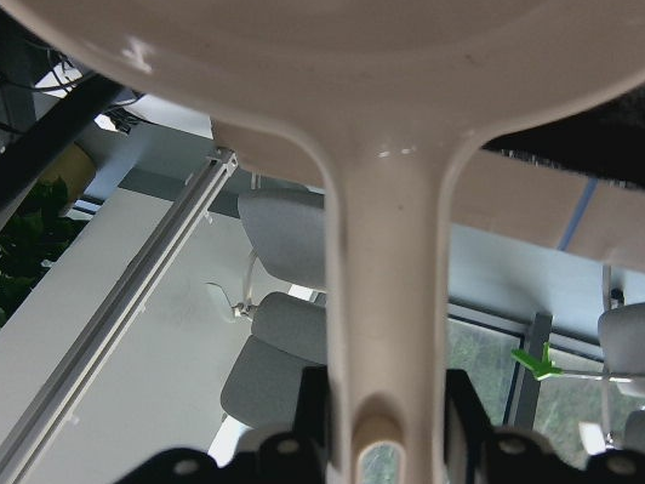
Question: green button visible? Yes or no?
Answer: no

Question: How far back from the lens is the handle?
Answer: 0.131 metres

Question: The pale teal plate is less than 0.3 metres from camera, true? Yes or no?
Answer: pale teal plate not visible

